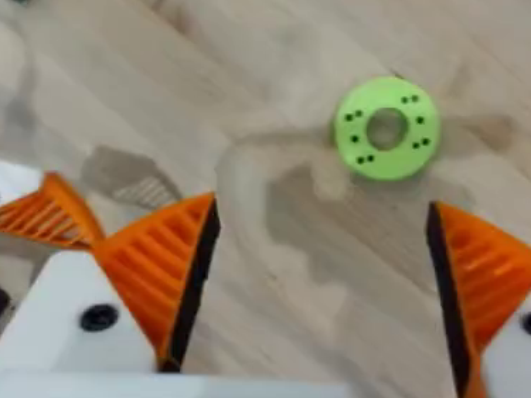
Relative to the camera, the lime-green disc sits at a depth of seventeen inches.
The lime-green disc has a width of three inches.
